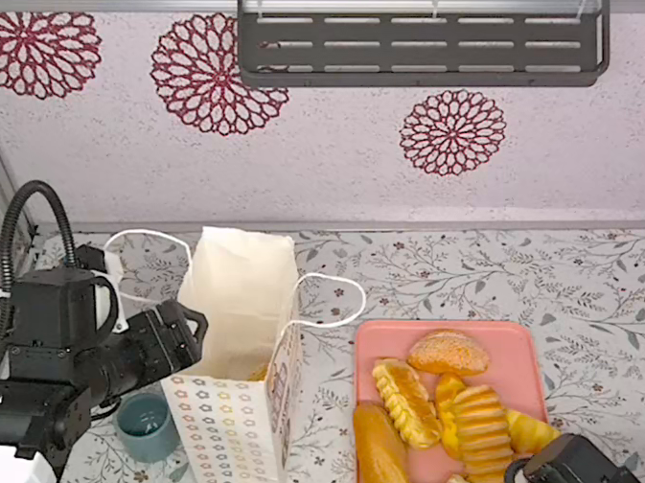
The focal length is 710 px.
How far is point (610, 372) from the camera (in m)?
1.06
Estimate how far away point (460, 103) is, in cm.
110.8
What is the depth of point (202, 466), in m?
0.88
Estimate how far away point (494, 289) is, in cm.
115.8
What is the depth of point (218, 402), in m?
0.76
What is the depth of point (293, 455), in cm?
96.7
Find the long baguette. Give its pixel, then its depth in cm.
(387, 465), 89.8 cm
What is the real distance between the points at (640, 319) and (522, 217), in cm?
28.6
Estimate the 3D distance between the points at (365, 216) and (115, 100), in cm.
46.0
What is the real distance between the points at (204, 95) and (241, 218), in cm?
24.8
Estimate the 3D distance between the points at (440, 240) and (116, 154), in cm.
56.1
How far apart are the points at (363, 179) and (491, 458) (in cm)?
53.6
